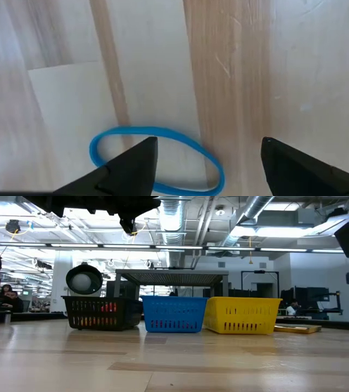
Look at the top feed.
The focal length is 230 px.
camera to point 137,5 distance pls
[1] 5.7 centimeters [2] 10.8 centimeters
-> [2] 10.8 centimeters
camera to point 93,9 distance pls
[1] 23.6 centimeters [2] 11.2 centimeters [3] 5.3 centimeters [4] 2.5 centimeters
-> [2] 11.2 centimeters
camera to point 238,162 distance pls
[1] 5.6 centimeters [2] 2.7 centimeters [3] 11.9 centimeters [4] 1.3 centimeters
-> [3] 11.9 centimeters
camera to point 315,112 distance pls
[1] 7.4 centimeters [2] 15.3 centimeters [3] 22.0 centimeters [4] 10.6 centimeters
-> [4] 10.6 centimeters
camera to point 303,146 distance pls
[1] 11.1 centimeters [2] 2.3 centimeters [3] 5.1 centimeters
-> [1] 11.1 centimeters
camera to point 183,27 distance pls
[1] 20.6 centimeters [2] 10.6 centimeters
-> [2] 10.6 centimeters
